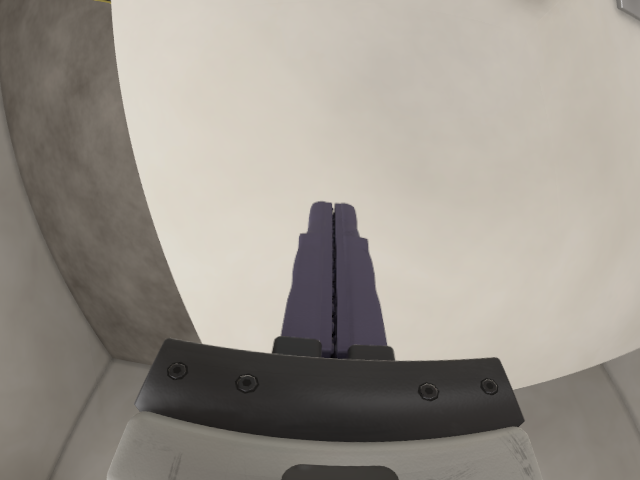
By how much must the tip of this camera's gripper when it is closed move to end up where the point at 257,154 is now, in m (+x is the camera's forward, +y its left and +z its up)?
(0.113, 0.067, 0.069)

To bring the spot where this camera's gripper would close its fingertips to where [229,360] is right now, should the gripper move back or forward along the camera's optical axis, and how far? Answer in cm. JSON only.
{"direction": "back", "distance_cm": 10.9}

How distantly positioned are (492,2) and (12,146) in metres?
1.964

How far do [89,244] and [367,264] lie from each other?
5.351 ft

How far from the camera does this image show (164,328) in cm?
148.7

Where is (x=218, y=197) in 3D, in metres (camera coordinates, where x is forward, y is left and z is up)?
(0.305, 0.106, 0.045)

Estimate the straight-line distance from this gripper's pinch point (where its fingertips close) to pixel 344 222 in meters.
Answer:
0.026

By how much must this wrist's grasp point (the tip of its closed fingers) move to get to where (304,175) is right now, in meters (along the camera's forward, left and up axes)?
(0.122, 0.022, 0.049)

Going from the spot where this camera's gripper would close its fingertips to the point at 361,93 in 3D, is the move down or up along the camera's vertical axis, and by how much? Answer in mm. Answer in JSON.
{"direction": "up", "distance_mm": 117}

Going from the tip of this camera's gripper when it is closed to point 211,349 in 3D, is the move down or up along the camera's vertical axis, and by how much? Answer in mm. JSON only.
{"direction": "down", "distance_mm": 37}

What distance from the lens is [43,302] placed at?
47.04 inches

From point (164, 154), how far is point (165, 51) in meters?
0.108

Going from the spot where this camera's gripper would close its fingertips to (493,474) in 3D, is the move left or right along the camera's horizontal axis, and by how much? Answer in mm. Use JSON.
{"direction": "right", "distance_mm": 24}

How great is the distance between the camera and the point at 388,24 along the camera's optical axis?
0.214 m

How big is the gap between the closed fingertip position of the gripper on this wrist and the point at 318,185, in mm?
133

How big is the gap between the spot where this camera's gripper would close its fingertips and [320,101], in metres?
0.140

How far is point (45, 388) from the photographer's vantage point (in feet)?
3.520

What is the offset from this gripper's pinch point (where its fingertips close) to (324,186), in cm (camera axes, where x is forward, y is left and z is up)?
(12.7, 0.2, 3.9)

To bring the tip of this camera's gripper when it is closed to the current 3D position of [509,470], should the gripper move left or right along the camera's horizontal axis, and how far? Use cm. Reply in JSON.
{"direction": "right", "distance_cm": 2.8}

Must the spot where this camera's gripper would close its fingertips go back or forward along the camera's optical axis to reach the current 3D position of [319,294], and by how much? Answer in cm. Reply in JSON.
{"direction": "back", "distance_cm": 7.2}
